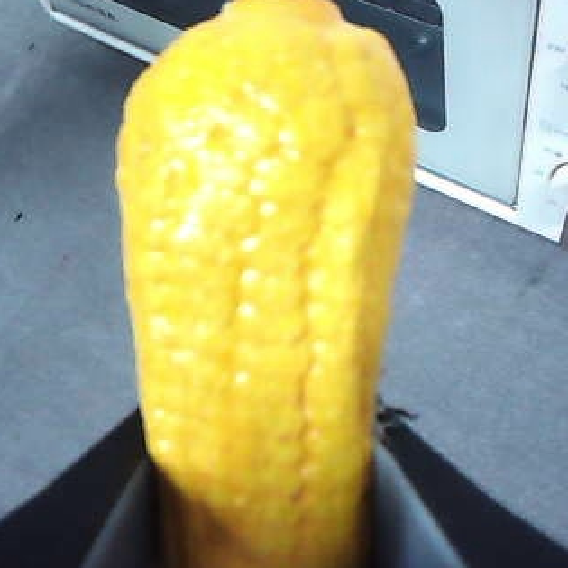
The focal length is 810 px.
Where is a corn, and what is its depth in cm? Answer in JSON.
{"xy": [265, 303], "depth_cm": 9.2}
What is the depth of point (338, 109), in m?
0.090
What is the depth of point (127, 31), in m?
0.440
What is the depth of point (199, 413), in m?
0.097
